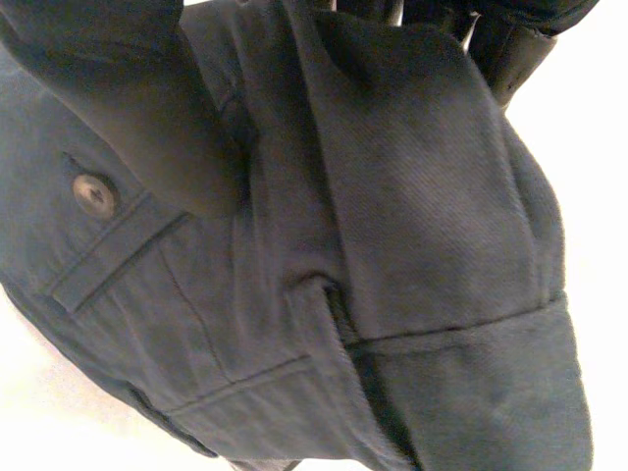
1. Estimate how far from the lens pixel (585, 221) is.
~58.7 cm
